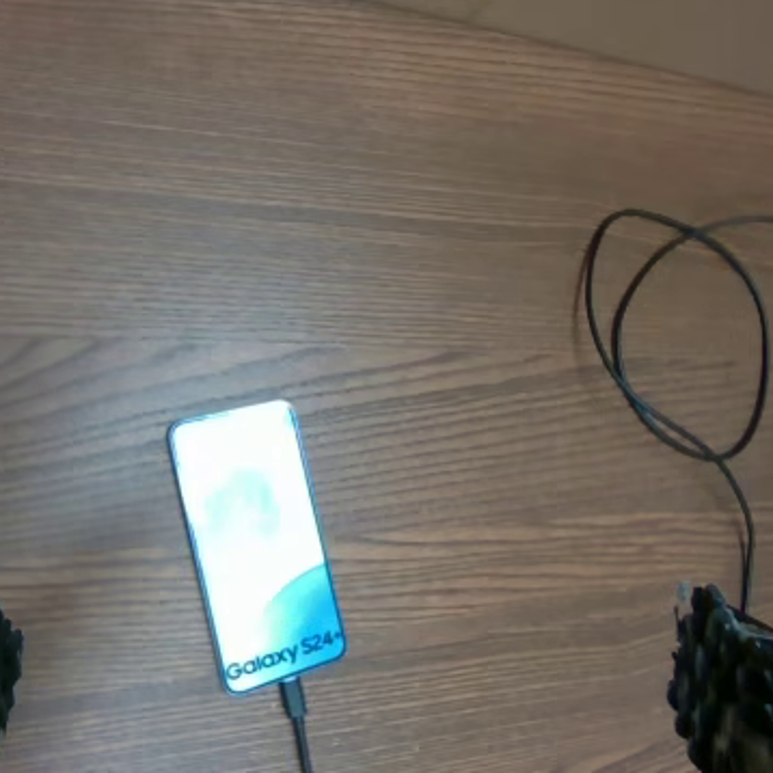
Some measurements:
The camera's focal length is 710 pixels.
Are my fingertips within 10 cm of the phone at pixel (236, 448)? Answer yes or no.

no

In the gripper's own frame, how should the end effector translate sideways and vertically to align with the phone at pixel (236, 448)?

6.8 cm left, 14.2 cm down

